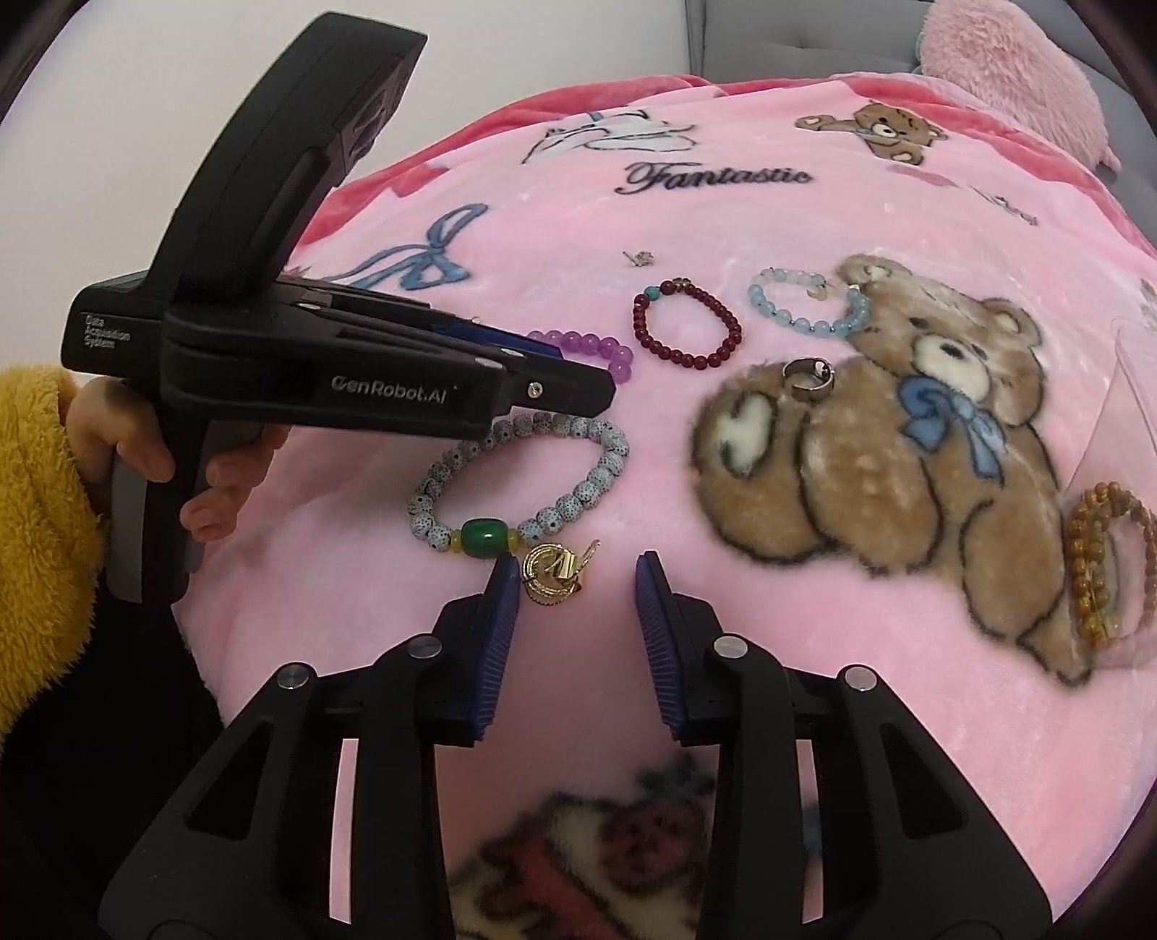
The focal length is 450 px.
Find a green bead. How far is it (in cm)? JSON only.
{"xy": [484, 536], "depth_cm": 12.9}
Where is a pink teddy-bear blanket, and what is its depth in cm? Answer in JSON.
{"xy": [881, 523], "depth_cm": 11.0}
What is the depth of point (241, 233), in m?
0.07
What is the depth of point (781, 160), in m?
0.31
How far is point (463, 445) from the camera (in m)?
0.16
